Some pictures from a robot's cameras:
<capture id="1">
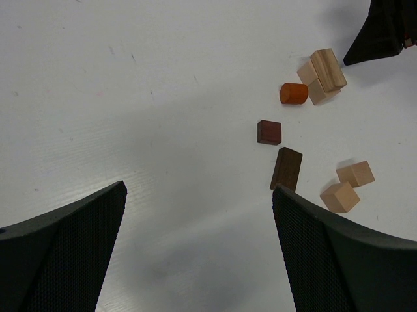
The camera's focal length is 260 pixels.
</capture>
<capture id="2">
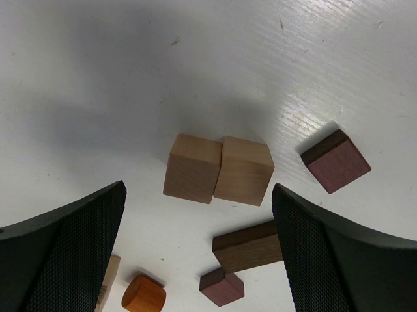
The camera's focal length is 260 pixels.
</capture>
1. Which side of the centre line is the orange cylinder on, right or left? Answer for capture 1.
right
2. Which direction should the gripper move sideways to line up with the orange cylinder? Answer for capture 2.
left
